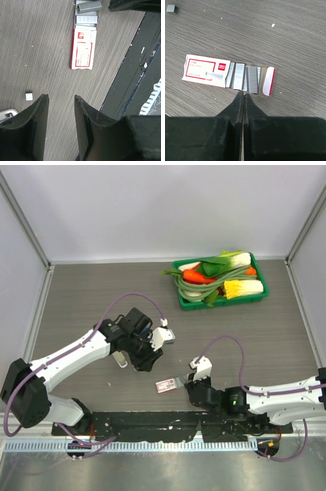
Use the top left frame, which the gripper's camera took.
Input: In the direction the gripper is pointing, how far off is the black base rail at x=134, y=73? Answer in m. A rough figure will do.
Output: 0.10 meters.
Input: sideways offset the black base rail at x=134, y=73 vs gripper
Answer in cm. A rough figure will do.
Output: Right by 15 centimeters.
